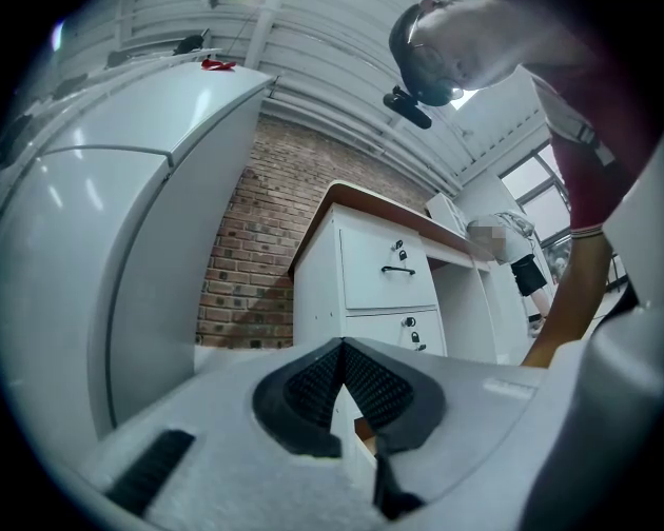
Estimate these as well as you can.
depth of the spot at (288, 134)
Answer in centimeters. 128.8 cm.
Depth estimate for the spot at (297, 165), please. Answer in centimeters. 116.0 cm.
The spot at (345, 159) vs the spot at (324, 328), which is nearer the lens? The spot at (324, 328).
More than 20 cm between the camera and the spot at (432, 349)? Yes.
Does the camera see the spot at (365, 276) at a greater distance than the spot at (268, 122)? No.
Roughly how far is the spot at (345, 159) from the spot at (268, 122) in the actual scene in centimeters? 90.4 cm.
Not the pixel distance, the real one: how far is the spot at (365, 276) from the spot at (297, 165) in centimeters? 123.2 cm.
